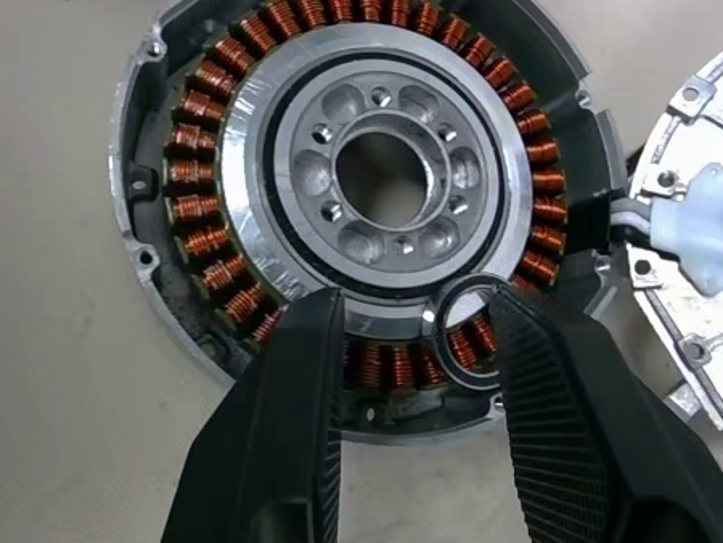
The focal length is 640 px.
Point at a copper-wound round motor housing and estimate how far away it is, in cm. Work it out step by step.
Position in the image: (347, 45)
Opposite edges: (125, 73), (600, 278)
Apparent span = sqrt((600 - 125)^2 + (278 - 73)^2) = 517 px
Real span: about 9.3 cm
Depth = focal length * real span / apparent span = 640 * 9.3 / 517 = 11.5 cm
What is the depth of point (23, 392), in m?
0.109
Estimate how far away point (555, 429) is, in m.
0.070
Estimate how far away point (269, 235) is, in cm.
10.8
